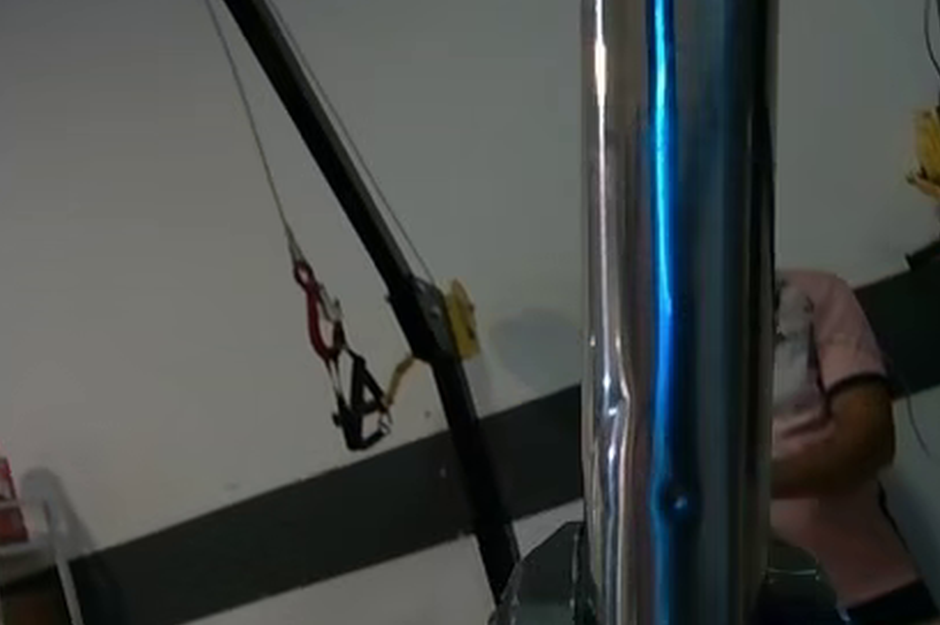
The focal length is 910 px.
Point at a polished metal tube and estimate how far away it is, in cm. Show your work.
Location: (679, 17)
Opposite edges: (584, 424), (768, 427)
Size in the image = sqrt((768 - 584)**2 + (427 - 424)**2) = 184 px
Real size ~ 1.6 cm
Distance from the camera = focal length * real size / size in the image = 910 * 1.6 / 184 = 7.9 cm
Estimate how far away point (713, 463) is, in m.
0.08
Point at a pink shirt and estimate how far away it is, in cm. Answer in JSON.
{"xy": [828, 350], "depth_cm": 118.1}
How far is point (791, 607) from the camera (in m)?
0.08
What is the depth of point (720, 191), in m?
0.08
